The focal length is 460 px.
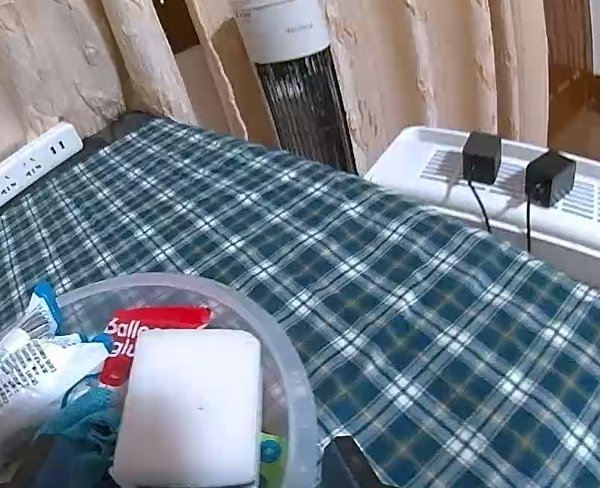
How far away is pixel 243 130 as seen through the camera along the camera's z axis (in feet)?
2.216

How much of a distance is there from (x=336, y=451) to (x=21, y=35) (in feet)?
1.928

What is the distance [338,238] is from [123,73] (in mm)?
464

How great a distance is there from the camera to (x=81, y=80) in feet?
1.823

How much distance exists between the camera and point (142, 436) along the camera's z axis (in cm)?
12.6

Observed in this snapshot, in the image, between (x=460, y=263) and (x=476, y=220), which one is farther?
(x=476, y=220)

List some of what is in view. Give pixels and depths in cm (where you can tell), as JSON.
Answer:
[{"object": "clear bowl", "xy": [296, 382]}, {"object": "white sponge", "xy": [192, 411], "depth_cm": 13.4}]

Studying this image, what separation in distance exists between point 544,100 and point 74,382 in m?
1.312

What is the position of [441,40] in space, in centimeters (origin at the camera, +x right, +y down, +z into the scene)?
(31.2, -42.6, 85.2)

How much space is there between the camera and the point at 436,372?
0.649 feet

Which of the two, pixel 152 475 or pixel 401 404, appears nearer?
pixel 152 475

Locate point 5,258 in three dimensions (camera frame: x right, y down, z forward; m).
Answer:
(-0.287, 0.005, 0.382)

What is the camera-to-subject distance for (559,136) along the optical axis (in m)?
1.721

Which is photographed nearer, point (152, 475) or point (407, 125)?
point (152, 475)

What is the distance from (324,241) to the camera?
0.938 feet

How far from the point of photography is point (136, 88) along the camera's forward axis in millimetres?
583

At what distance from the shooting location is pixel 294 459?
14.4 cm

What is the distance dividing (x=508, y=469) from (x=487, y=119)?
100.9 centimetres
